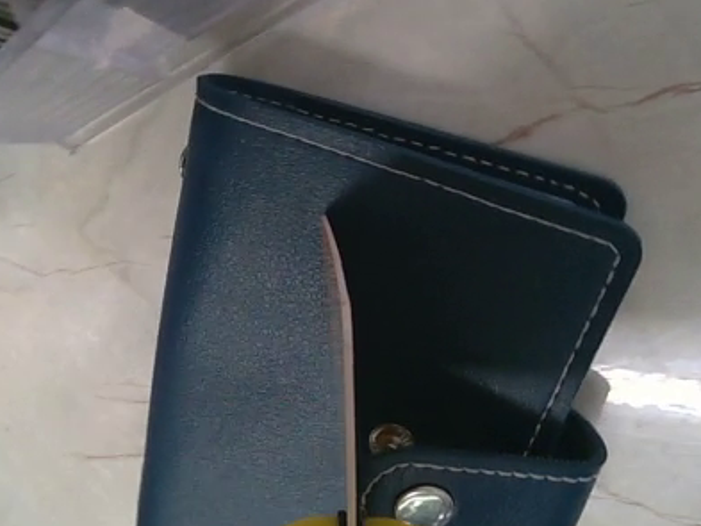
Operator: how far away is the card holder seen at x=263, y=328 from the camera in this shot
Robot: roughly 12.5 cm
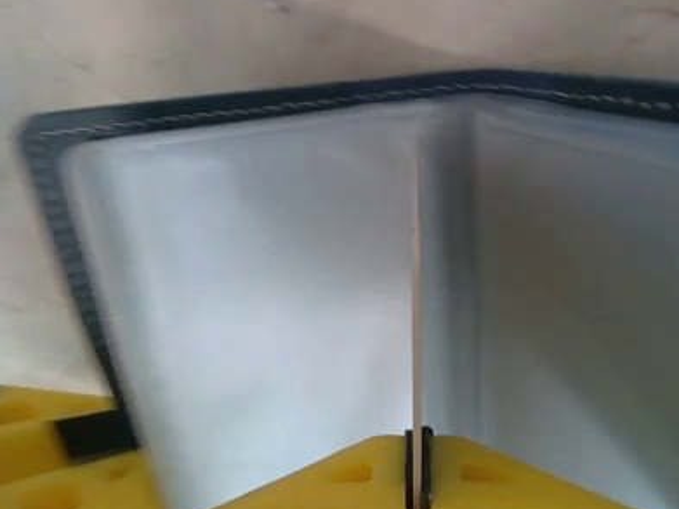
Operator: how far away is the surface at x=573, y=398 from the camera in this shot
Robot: roughly 12.3 cm
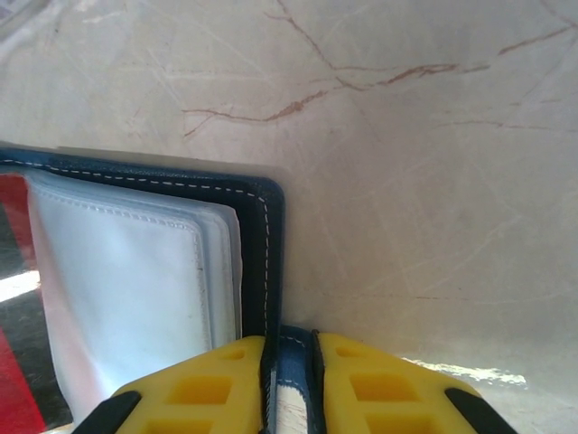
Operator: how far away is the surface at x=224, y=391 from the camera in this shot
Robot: roughly 7.0 cm
